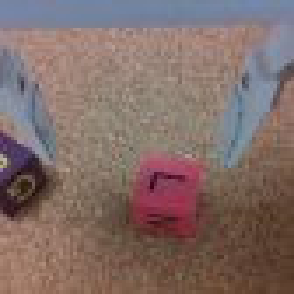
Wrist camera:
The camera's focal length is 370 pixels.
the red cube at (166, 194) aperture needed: 0.031 metres
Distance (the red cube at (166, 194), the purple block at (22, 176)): 0.090 metres
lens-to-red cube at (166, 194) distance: 0.205 metres
